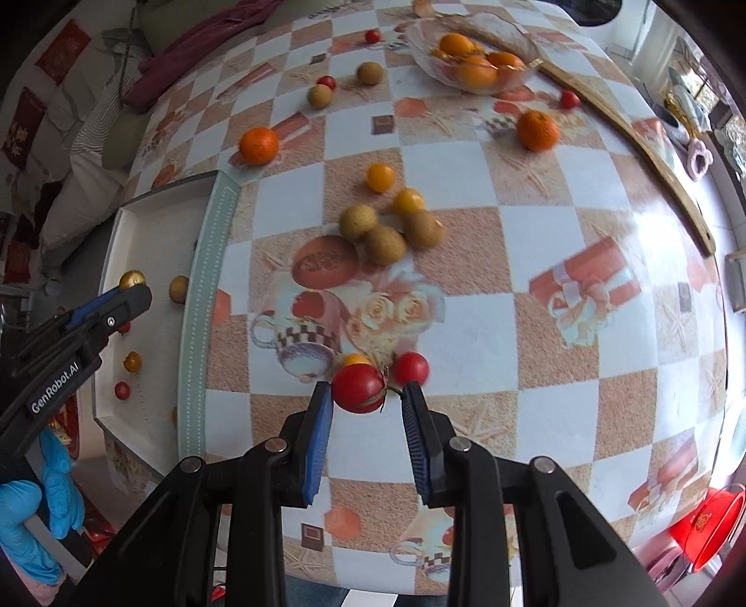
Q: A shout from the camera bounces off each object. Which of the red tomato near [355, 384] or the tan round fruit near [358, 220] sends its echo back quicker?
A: the red tomato
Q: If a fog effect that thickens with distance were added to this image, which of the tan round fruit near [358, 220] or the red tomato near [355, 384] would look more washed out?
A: the tan round fruit
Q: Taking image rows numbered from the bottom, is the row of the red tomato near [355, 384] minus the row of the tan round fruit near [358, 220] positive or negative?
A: negative
